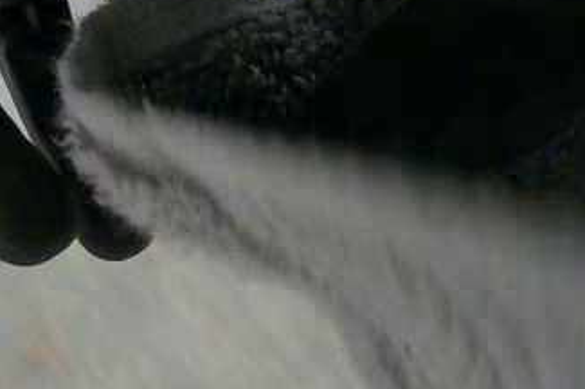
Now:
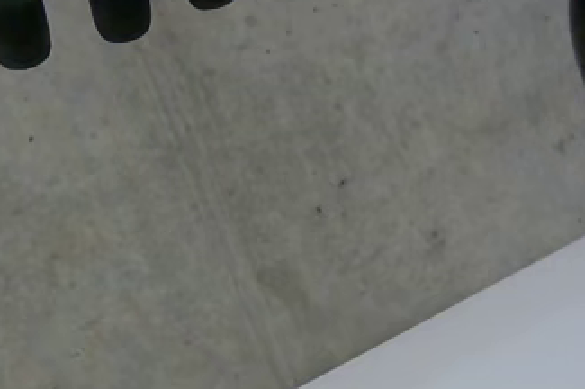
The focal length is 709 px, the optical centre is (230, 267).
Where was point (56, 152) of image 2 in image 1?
[236, 341]
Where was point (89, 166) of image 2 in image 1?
[272, 345]
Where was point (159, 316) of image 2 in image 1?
out of view
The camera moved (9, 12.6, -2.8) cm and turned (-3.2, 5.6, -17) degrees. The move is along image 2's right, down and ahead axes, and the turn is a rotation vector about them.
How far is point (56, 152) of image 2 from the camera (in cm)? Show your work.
In image 1: (236, 341)
Lens distortion: small
Without the rotation = (236, 341) rotated by (3.2, -5.6, 17) degrees = (152, 290)
Disparity in y = 290 - 152 = 138 px
Pixels from centre = 290 - 267 = 23 px
Depth = (focal length * move down - pixels from centre * move ahead) / disparity = (709 * 12.6 - 23 * (-2.8)) / 138 = (8933.4 - (-64.4)) / 138 = 8997.8 / 138 = 65.2 cm
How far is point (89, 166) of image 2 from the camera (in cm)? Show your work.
In image 1: (272, 345)
Lens distortion: small
Without the rotation = (272, 345) rotated by (3.2, -5.6, 17) degrees = (185, 304)
Disparity in y = 304 - 166 = 138 px
Pixels from centre = 304 - 267 = 37 px
Depth = (focal length * move down - pixels from centre * move ahead) / disparity = (709 * 12.6 - 37 * (-2.8)) / 138 = (8933.4 - (-103.6)) / 138 = 9037 / 138 = 65.5 cm
